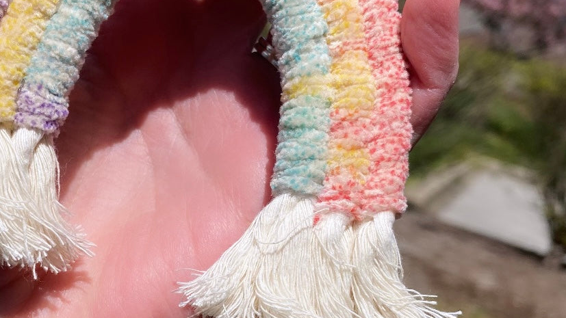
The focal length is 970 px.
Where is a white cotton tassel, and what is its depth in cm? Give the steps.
Location: (320, 288)
Endpoints: (215, 262), (452, 316)
Apparent size = √((452 - 215)² + (316 - 262)²) = 243 px
Actual size ≈ 5.2 cm
Distance = focal length × actual size / apparent size = 970 × 5.2 / 243 = 20.8 cm
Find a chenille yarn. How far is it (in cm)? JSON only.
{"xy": [313, 54], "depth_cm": 22.0}
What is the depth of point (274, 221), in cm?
21.3
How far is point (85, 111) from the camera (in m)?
0.243
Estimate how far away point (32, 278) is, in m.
0.226
